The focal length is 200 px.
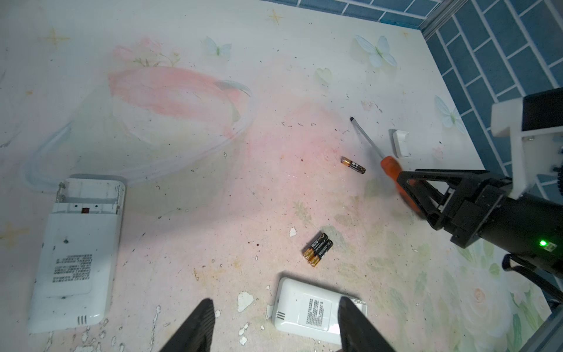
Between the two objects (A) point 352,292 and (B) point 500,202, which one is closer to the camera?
(B) point 500,202

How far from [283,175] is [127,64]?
250 millimetres

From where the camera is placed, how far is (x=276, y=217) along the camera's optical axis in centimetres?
27.4

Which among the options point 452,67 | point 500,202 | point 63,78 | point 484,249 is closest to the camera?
point 500,202

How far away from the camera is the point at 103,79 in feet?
0.808

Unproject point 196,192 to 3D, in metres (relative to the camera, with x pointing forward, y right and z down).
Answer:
(0.247, -0.097, 0.001)

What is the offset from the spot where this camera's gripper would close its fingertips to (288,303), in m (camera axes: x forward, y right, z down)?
(0.143, 0.018, 0.073)

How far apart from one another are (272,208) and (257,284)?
0.092m

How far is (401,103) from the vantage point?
1.430 ft

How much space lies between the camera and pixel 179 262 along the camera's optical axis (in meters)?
0.222

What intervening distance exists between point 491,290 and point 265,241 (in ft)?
1.519

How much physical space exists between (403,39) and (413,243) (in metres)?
0.488

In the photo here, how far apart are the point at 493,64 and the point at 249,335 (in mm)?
772

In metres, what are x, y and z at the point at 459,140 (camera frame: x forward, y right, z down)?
(0.475, 0.448, -0.118)

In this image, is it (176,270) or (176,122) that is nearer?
(176,270)

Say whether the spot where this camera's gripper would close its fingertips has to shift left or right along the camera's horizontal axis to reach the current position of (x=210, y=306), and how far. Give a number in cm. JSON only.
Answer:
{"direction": "left", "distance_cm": 2.8}

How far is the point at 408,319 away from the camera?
11.85 inches

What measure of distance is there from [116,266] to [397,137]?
0.479 m

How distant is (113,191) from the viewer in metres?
0.213

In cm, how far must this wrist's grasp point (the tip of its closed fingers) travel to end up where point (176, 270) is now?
16.8

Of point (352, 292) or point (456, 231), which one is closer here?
point (456, 231)

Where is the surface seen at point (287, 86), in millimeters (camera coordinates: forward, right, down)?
(341, 23, -171)

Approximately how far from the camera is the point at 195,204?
24.3 centimetres

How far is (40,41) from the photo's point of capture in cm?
23.5

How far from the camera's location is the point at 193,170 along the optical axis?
0.253 meters

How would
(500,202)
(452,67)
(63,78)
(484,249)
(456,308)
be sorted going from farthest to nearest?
(452,67)
(484,249)
(456,308)
(63,78)
(500,202)

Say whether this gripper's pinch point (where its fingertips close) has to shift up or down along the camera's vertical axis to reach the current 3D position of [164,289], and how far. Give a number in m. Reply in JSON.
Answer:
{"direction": "down", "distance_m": 0.046}
